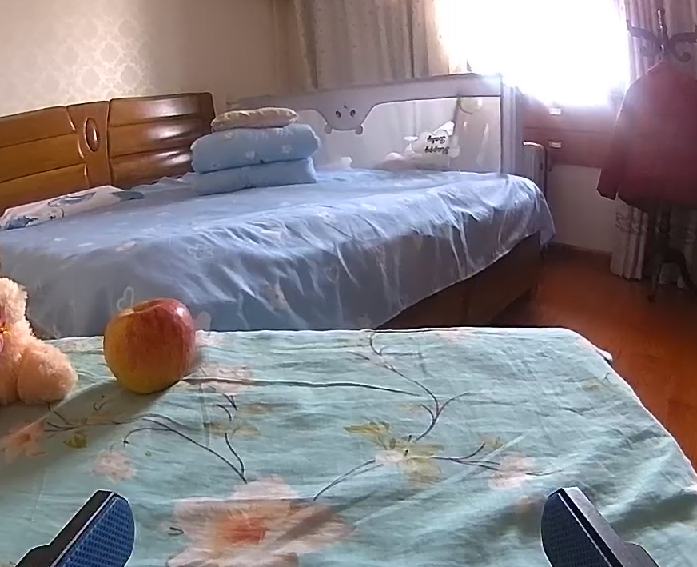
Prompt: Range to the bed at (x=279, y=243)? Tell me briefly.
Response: 2.8 ft or so.

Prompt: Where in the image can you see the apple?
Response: (x=149, y=345)

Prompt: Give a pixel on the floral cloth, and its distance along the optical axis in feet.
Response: (x=359, y=467), 1.0 ft

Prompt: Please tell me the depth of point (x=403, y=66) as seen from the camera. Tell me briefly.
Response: Around 9.6 ft.

